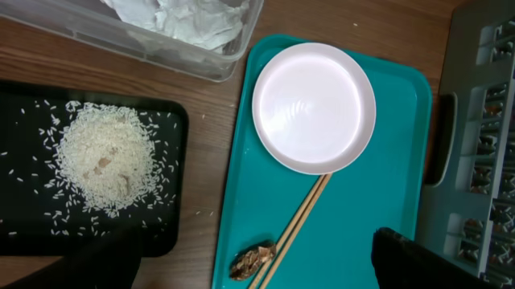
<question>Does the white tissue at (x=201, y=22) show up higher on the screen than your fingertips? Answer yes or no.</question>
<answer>Yes</answer>
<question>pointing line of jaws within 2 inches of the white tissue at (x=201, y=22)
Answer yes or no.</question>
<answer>No</answer>
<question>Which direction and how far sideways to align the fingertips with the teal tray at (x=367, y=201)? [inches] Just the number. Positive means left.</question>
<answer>-6.7</answer>
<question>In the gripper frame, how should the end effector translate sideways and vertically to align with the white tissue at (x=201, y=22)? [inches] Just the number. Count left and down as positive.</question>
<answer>2.7, -2.6</answer>
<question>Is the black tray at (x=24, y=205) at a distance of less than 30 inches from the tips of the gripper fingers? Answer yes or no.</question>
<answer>Yes</answer>
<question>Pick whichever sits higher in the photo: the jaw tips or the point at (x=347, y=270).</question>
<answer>The jaw tips</answer>
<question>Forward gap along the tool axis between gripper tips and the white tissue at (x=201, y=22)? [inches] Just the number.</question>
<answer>10.9</answer>
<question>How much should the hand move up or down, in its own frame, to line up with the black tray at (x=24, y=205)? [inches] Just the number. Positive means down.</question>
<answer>5.0</answer>
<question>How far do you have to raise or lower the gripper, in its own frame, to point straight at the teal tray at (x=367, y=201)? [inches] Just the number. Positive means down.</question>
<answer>7.3</answer>
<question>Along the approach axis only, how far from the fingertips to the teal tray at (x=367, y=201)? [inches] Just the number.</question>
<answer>10.0</answer>
